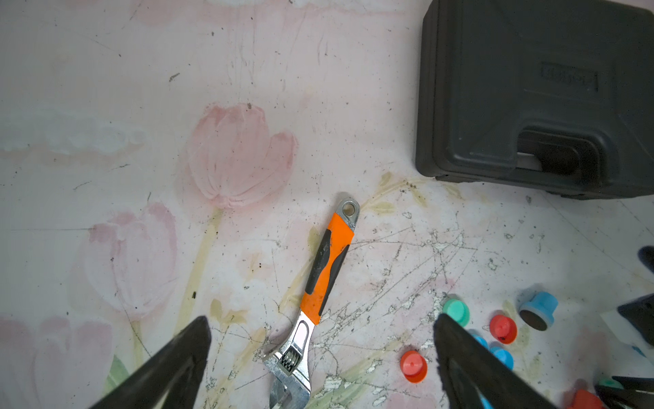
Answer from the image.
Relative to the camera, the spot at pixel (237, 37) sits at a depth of 0.253 m.
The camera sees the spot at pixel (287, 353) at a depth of 0.219 m.
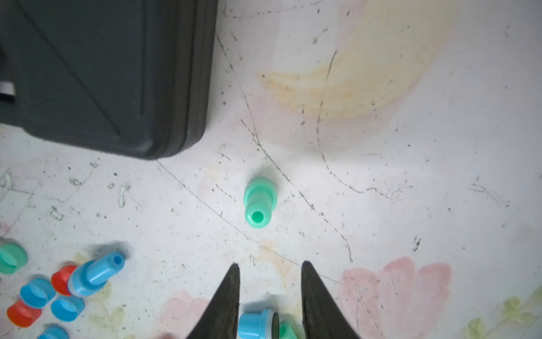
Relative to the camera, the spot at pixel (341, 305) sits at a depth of 0.185 m.
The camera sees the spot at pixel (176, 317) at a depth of 0.194 m.
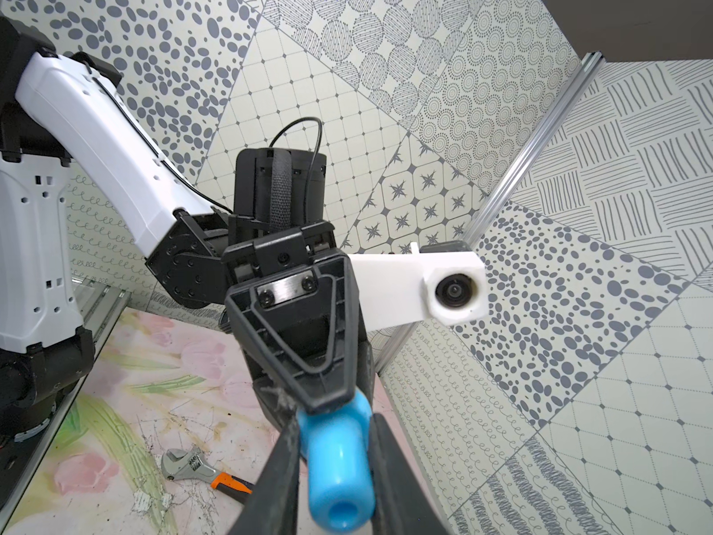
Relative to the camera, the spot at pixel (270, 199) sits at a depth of 0.216 m.
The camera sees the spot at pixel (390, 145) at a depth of 0.673 m.
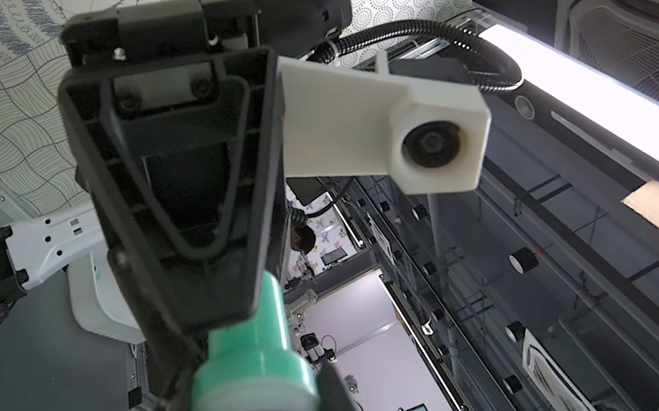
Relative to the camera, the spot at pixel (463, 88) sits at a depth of 0.157 m.
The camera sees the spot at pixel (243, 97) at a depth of 0.118 m.
